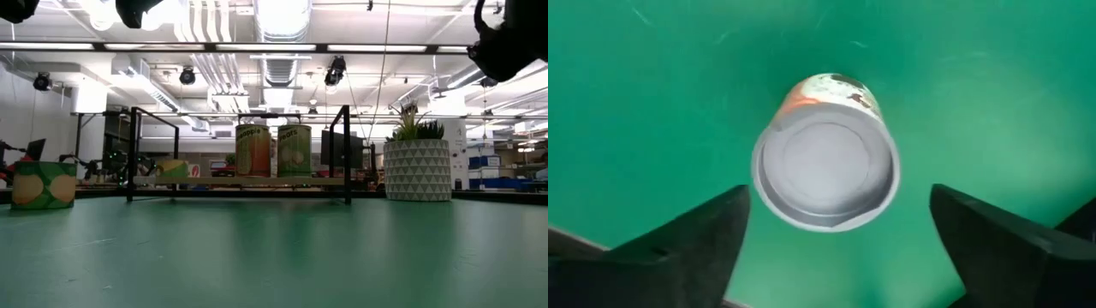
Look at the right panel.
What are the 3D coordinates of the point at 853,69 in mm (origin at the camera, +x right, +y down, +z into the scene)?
(20, -48, 161)

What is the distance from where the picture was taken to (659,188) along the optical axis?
21.6 cm

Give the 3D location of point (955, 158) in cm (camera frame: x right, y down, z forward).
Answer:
(9.2, 0.4, 18.6)

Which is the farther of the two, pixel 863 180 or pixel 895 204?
pixel 895 204

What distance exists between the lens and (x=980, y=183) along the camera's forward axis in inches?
7.63

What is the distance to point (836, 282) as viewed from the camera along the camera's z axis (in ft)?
0.84

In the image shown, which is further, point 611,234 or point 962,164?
point 611,234

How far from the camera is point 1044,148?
17.7 cm

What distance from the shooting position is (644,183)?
8.45 inches

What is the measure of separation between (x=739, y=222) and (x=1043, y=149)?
0.630ft

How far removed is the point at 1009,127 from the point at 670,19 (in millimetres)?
210

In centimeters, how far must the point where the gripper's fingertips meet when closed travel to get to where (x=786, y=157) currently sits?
3.4

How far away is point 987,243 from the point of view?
0.08 m

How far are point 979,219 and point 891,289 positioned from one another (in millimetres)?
209

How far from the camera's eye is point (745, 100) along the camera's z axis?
0.574ft

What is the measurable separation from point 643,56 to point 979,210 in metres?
0.19

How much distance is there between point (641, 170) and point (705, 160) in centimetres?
5.4

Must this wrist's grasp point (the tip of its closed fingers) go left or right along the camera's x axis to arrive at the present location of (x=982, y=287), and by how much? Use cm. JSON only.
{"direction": "right", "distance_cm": 3.7}

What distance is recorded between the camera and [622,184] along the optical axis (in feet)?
0.71

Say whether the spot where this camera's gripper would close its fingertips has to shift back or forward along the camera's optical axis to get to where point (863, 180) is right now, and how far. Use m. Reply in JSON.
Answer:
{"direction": "forward", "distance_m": 0.025}

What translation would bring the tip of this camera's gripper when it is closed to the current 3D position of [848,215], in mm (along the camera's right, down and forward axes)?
(4, 12, 29)

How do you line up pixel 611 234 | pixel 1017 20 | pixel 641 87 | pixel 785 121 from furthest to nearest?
pixel 611 234
pixel 641 87
pixel 1017 20
pixel 785 121

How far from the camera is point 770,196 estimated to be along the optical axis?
0.421 ft

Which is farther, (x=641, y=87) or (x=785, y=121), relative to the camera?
(x=641, y=87)

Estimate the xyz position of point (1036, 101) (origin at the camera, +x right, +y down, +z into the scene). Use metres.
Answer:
(0.129, -0.030, 0.163)

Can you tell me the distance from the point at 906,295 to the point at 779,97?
0.22 metres

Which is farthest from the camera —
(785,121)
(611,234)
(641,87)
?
(611,234)
